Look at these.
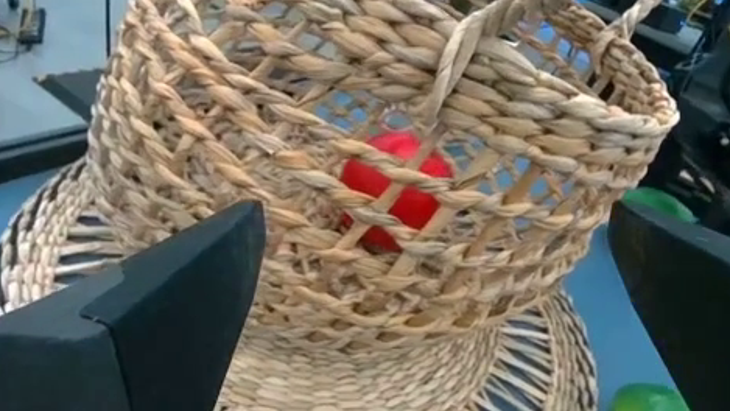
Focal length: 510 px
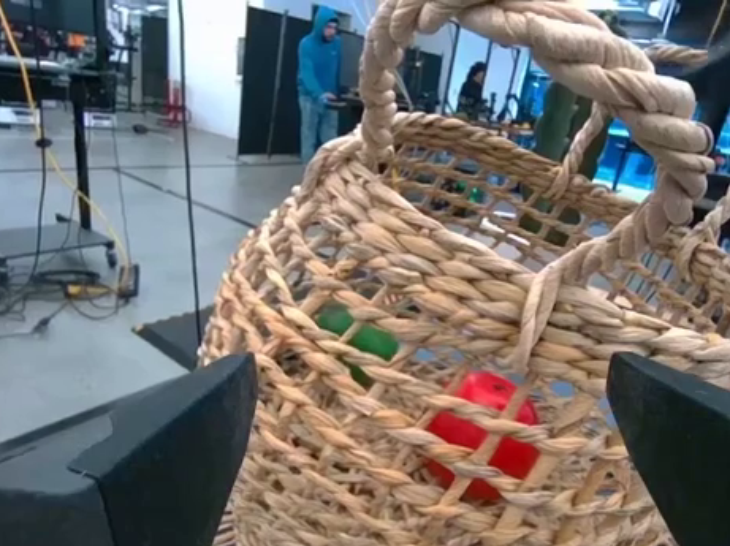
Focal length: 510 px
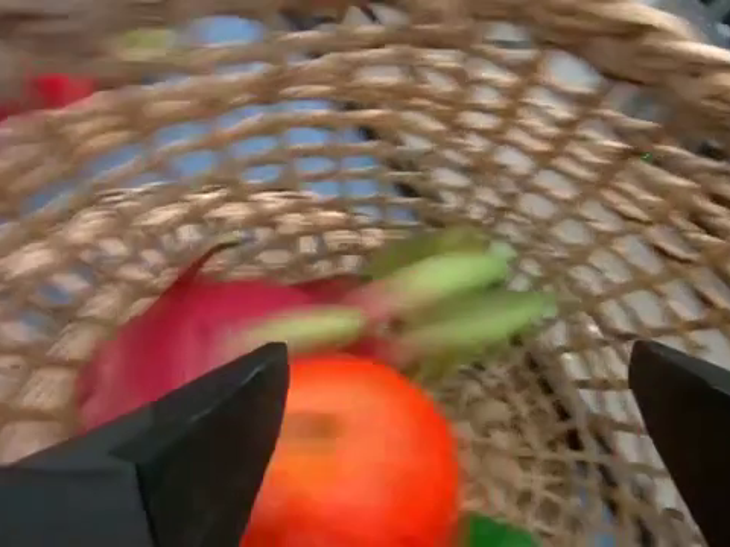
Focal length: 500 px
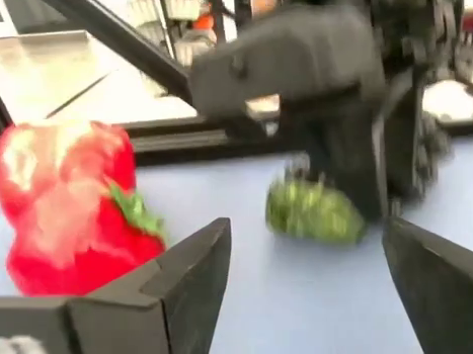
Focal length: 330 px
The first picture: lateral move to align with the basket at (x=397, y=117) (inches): left: 0.2
